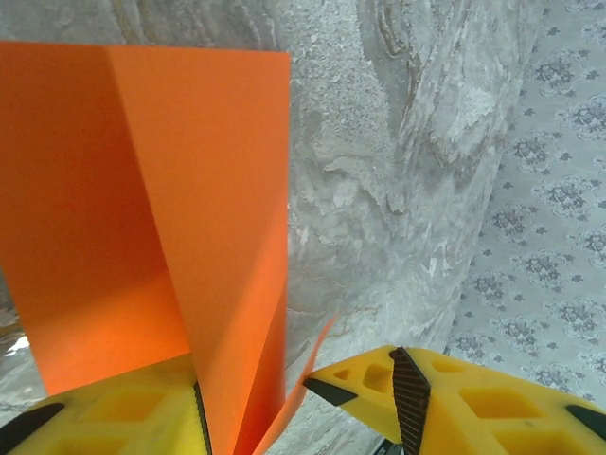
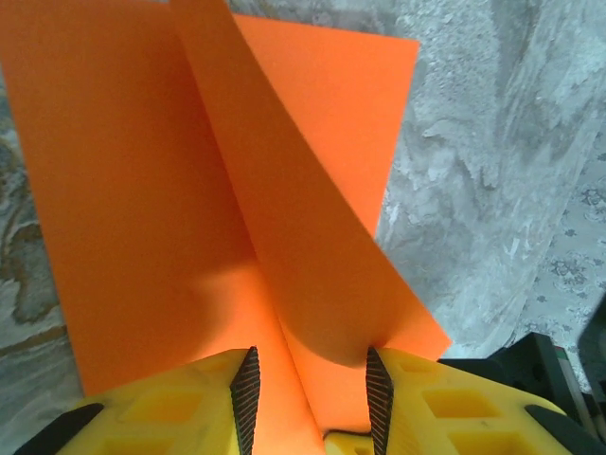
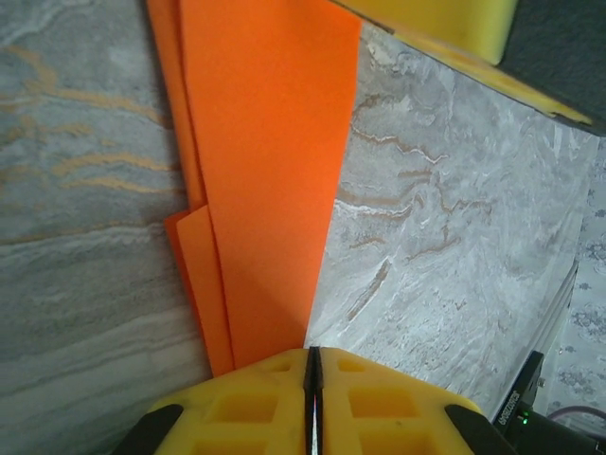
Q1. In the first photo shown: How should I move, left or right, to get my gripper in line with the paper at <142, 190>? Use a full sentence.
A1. Aligning the TCP with the paper at <142, 190> requires a shift to the left.

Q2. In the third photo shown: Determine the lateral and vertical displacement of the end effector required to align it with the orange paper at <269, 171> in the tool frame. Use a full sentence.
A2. The in-plane displacement between the gripper axis and the orange paper at <269, 171> amounts to 0.9 centimeters to the left and 5.1 centimeters up.

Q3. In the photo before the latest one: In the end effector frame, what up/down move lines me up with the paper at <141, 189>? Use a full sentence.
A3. In the wrist camera image, the vertical offset of the paper at <141, 189> from the gripper's pointing line is 4.8 centimeters up.

